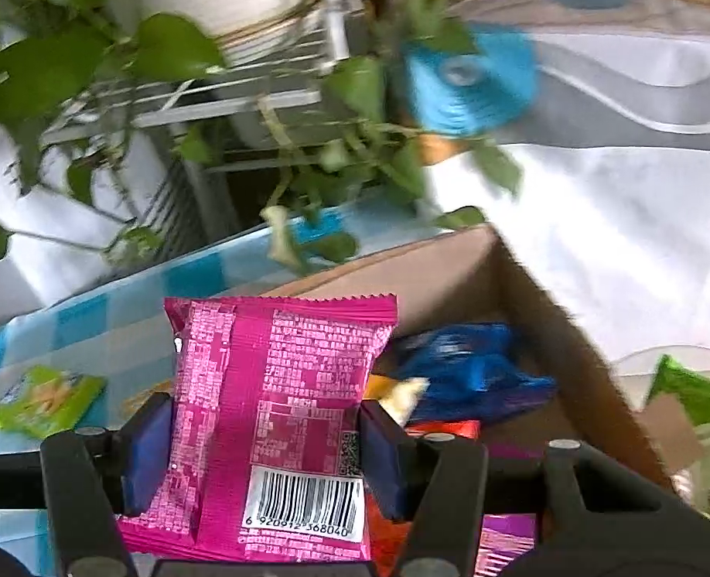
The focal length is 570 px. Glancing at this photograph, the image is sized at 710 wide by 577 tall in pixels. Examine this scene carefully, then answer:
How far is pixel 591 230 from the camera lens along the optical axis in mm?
492

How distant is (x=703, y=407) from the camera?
17.65 inches

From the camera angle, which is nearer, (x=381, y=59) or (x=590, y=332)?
(x=381, y=59)

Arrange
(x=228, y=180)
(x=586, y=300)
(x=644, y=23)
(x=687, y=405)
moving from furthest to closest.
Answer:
(x=228, y=180) → (x=586, y=300) → (x=687, y=405) → (x=644, y=23)

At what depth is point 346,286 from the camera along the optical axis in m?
0.32

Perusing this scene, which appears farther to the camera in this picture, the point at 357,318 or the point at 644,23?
the point at 644,23

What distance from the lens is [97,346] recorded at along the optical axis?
0.44 metres

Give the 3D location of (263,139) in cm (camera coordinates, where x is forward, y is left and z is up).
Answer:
(67.2, 10.9, 18.0)

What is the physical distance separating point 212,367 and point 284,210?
275 mm

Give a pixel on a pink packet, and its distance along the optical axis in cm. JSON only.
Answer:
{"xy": [274, 423], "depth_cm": 13.2}

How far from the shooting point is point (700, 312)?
0.54 m

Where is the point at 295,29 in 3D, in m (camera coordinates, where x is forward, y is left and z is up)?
(0.379, 0.038, 0.184)

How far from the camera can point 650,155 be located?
1.401 ft

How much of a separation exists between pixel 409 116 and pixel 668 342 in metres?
0.40

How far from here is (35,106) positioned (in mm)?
288

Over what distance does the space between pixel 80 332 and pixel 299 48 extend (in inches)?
11.75

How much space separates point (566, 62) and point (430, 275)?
0.20 m

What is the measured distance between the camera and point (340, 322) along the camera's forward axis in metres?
0.14
